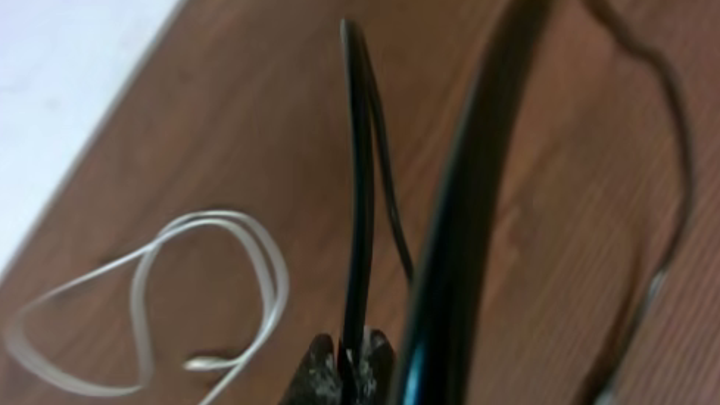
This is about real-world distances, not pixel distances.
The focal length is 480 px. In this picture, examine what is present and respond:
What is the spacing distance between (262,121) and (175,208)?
0.312 ft

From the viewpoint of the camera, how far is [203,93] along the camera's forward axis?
1.267 ft

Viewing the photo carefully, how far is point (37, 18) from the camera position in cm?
33.4

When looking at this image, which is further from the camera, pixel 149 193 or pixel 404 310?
pixel 149 193

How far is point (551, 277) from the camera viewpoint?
0.865 ft

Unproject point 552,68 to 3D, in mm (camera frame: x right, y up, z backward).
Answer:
(117, 81, -296)

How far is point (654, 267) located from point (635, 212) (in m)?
0.030

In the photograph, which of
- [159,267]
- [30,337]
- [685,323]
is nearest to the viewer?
[685,323]

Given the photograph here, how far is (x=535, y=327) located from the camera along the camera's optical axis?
0.259m

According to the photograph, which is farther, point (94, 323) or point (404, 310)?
point (94, 323)

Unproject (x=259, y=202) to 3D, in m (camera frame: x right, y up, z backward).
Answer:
(-0.072, 0.000, -0.339)

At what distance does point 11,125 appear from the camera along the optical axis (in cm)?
35.2

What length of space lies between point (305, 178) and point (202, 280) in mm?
104

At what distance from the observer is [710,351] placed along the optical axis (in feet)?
0.759

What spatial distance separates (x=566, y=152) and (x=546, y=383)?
0.128 meters

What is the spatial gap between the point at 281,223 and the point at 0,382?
10.98 inches

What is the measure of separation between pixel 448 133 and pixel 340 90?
0.086 m

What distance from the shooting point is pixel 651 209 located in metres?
0.257

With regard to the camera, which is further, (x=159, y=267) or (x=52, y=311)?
(x=52, y=311)

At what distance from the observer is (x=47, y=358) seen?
36.4 cm

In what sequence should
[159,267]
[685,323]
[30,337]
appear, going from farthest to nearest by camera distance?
[30,337] > [159,267] > [685,323]

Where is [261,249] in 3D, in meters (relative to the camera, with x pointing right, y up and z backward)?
(-0.068, -0.033, -0.327)

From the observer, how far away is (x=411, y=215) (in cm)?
29.9
